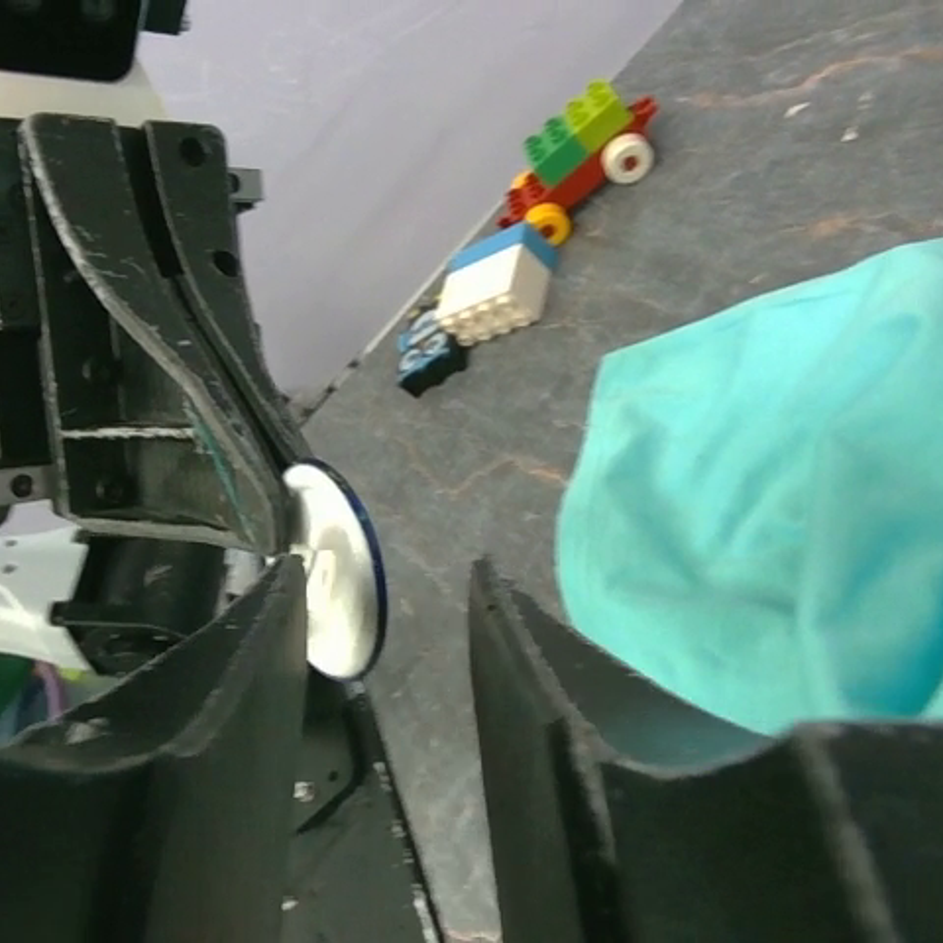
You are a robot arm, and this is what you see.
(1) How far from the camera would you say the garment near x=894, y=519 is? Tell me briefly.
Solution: Roughly 28cm.
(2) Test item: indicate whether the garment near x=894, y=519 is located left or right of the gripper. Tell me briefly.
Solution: Looks like right.
